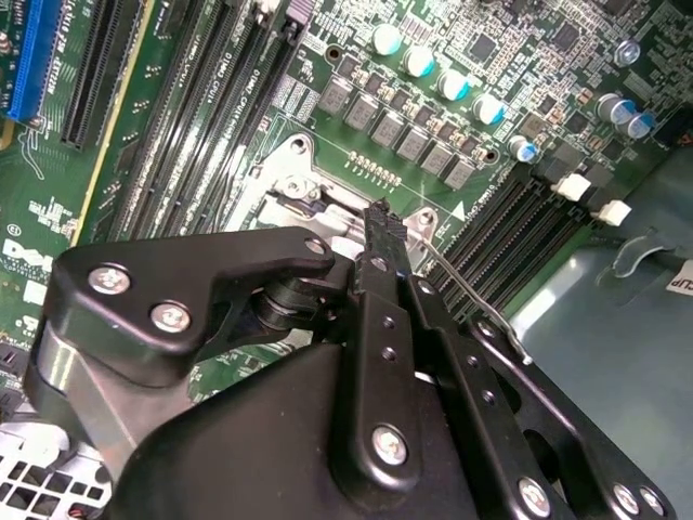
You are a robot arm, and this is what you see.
If you stretched a string from point (220,421) straight to point (321,113), how long would it be? [inches] Just the number.
4.5
What's the distance to point (28,24) from the camera position? [inches] Just the number.
4.9
Based on this photo, what's the distance between point (557,165) and point (68,243)? [inches] Just the number.
7.3
What's the depth to point (557,165)? [inches] Just the number.
5.5
Can you tell me which is farther away, point (602,192) or point (220,421)?
point (602,192)
Tell me whether point (321,113) is closer to the camera than point (68,243). Reply YES or NO.
YES.
